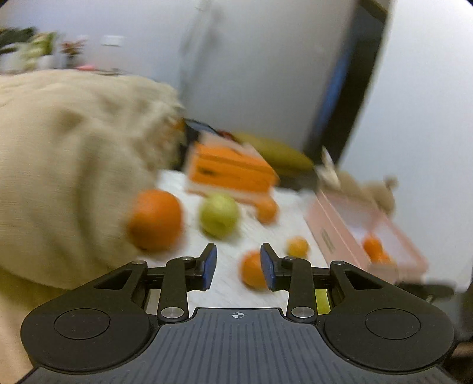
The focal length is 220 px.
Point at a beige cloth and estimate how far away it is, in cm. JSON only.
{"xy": [84, 141], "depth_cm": 10.8}
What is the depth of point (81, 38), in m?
1.141
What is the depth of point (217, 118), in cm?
178.1
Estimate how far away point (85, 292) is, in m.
0.060
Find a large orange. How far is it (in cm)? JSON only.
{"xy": [155, 224], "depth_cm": 21.8}
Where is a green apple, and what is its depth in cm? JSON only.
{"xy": [219, 216], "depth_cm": 27.9}
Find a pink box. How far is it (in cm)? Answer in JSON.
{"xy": [339, 220], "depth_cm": 32.2}
